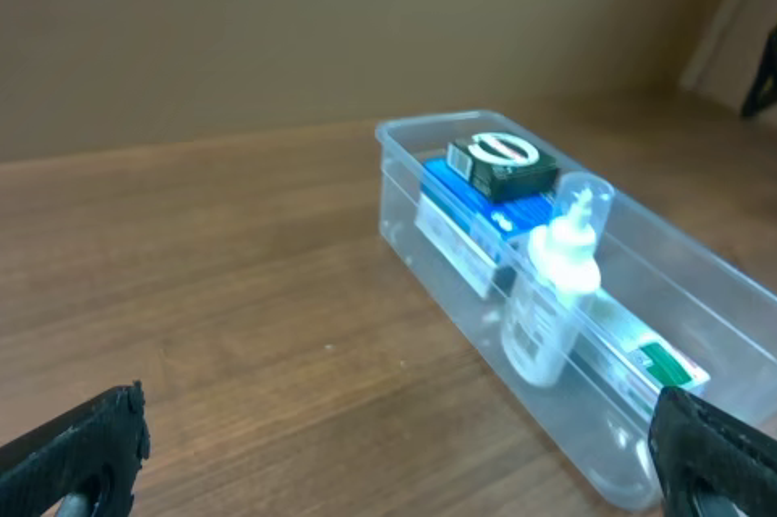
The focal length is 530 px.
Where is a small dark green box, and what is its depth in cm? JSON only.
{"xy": [506, 168], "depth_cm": 39.1}
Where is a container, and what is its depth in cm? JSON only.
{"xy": [764, 349], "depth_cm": 31.4}
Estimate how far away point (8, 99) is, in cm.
46.7
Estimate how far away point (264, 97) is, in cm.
58.6
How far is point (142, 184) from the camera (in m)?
0.494
